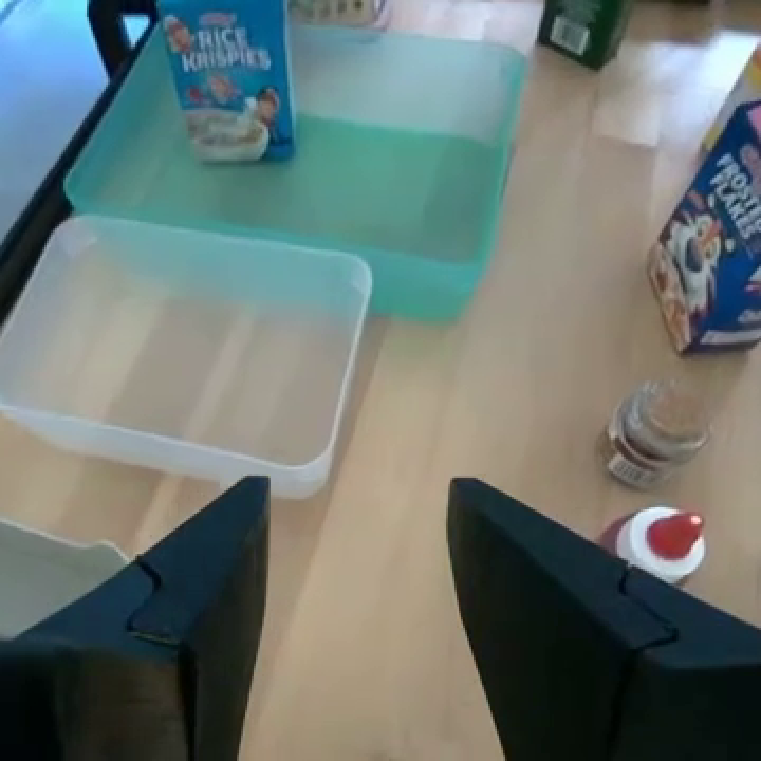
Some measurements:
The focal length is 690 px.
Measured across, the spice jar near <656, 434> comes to 3.9 cm.
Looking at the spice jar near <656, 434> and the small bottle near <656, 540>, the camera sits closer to the small bottle.
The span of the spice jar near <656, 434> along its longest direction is 5.7 cm.
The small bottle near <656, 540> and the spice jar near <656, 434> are 8.5 cm apart.
